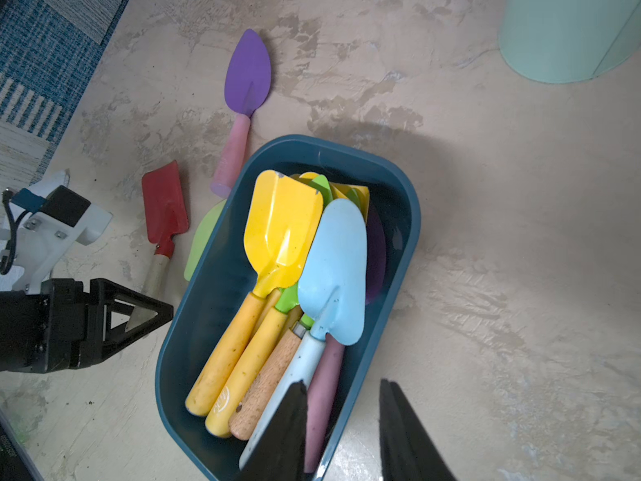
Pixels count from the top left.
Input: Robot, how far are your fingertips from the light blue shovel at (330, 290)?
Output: 117 mm in a straight line.
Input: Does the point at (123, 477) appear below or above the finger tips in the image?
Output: In the image, the point at (123, 477) is below the finger tips.
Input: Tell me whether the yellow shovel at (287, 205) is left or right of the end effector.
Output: Easy: left.
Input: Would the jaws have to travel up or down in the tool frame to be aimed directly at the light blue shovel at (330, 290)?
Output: The gripper should go down.
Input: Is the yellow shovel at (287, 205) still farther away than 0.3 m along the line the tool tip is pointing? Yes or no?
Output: No.
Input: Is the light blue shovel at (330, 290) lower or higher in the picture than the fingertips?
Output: The light blue shovel at (330, 290) is higher in the picture.
